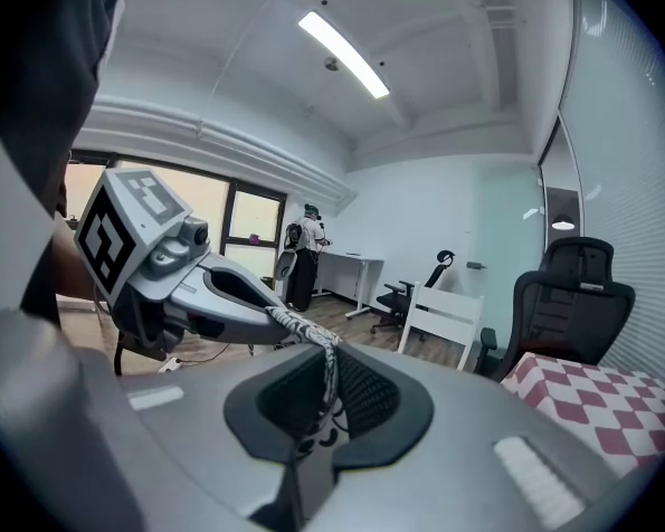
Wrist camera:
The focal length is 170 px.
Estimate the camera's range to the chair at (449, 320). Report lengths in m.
About 0.72 metres.
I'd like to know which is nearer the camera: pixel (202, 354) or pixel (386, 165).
Pixel (202, 354).
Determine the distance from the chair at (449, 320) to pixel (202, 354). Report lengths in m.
About 1.76 metres.
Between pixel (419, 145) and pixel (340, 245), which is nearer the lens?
Pixel (419, 145).
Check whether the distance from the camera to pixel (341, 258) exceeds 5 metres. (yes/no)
No.
